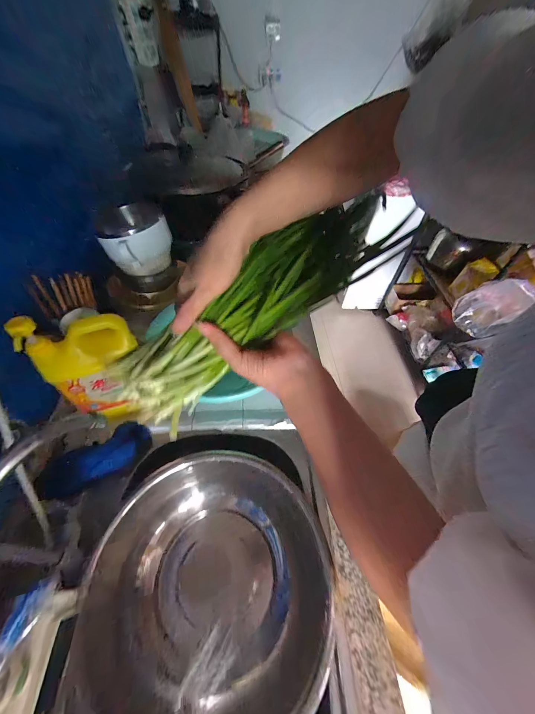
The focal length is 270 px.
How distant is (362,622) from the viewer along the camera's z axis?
376 millimetres

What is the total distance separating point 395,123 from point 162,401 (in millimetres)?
360

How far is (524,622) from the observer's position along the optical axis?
0.130 meters

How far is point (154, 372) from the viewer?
0.274 m

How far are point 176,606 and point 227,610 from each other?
0.085m

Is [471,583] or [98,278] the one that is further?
[98,278]

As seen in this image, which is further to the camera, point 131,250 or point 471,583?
point 131,250

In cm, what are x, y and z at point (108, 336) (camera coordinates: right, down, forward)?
(-24.2, -3.1, 40.9)

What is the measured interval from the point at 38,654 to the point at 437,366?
1574 millimetres

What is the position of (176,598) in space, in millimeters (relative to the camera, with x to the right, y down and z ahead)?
(-151, 403, 450)

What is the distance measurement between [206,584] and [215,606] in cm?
3.6

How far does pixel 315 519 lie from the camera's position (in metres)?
0.456

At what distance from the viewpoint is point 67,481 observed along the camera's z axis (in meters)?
0.420

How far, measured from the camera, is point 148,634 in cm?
40.3

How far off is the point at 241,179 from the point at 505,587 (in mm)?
864

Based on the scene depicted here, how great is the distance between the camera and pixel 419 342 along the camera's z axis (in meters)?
1.424

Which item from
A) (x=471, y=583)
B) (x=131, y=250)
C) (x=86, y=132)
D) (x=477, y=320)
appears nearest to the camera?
(x=471, y=583)

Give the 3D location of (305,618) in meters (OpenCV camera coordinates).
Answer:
(0.052, 0.357, 0.370)

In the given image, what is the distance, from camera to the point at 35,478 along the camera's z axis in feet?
1.294

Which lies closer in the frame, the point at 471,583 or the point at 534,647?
the point at 534,647

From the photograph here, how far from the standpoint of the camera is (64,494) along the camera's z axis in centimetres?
41.2

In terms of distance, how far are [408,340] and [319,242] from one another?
1.382m

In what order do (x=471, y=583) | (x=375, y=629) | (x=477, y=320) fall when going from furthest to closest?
(x=477, y=320), (x=375, y=629), (x=471, y=583)
